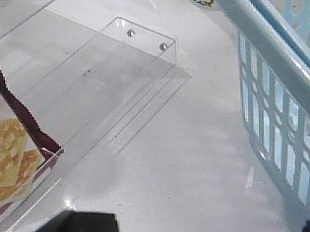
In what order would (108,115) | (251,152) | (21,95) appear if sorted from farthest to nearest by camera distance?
1. (21,95)
2. (108,115)
3. (251,152)

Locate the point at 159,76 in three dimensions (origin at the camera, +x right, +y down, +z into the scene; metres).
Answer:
(0.005, -0.042, 0.528)

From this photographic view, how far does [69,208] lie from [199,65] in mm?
215

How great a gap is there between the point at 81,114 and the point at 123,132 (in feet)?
0.167

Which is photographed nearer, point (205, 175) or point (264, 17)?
point (264, 17)

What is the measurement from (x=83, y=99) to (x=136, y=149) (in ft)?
0.293

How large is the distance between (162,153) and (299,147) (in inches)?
6.15

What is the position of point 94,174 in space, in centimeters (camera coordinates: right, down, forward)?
(-5.4, 5.3, 44.8)

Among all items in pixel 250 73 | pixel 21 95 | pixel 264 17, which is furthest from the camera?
pixel 21 95

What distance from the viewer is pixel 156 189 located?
1.410 feet

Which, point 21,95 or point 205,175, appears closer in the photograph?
point 205,175

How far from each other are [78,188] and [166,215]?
85 mm

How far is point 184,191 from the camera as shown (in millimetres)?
425

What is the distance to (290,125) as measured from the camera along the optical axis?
33.3 centimetres

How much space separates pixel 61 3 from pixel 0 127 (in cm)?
28.5

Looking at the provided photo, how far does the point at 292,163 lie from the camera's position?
363 mm

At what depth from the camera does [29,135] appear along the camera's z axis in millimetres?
417

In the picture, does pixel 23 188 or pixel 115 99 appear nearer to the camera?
pixel 23 188

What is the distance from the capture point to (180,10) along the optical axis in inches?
23.79

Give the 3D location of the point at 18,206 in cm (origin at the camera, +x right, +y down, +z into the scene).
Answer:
(-11.5, 7.8, 42.5)

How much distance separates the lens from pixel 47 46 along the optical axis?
1.899 feet

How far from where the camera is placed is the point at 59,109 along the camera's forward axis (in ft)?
1.664

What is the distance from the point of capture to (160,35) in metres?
0.570
